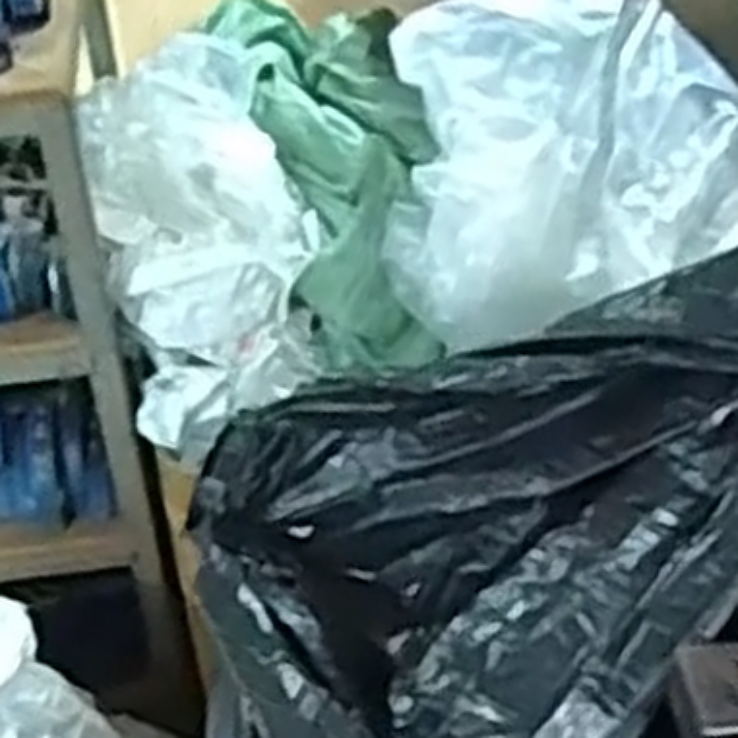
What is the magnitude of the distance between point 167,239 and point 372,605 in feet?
2.274

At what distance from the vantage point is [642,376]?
3.337ft

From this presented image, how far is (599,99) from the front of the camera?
5.393 feet

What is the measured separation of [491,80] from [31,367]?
1.935 ft

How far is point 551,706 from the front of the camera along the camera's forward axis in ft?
3.114

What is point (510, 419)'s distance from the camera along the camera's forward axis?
107.6 cm

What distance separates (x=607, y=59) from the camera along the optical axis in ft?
5.414

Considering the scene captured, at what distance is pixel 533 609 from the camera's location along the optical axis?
38.81 inches

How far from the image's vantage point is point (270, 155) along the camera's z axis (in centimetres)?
166.7

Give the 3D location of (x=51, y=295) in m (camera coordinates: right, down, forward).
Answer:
(-0.352, -0.081, 1.638)

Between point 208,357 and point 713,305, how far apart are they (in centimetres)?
84.2

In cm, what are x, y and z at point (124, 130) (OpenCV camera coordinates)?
(-28.0, -27.1, 171.3)

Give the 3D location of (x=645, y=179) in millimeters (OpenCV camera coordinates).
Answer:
(288, -196, 1591)

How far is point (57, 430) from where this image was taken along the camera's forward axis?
1800 millimetres

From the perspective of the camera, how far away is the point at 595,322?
0.967 m
